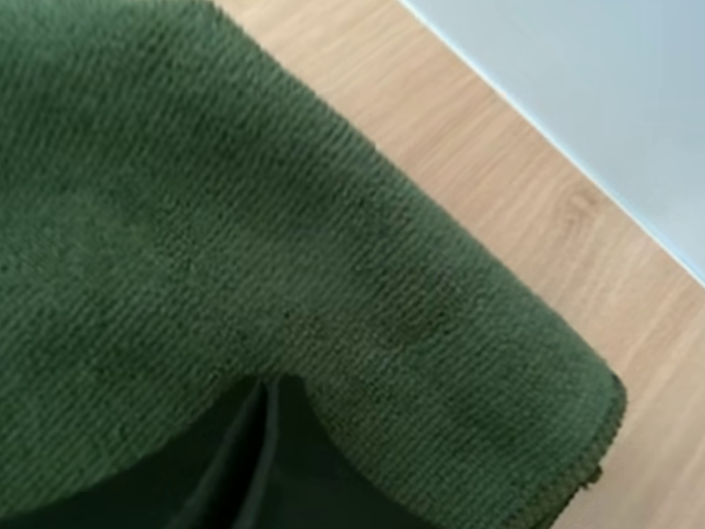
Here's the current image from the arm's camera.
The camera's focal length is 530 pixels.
Input: What depth would a depth sensor at the camera report for point <292, 327> in inches?
Output: 4.9 inches
Input: Find the depth of the towel near <164, 237>. In inches, please.
Output: 5.0 inches
Input: which is nearer, point <542, 269> or point <296, 216>
Output: point <296, 216>
Input: Point <565, 96> closer than point <500, 371>?
Output: no
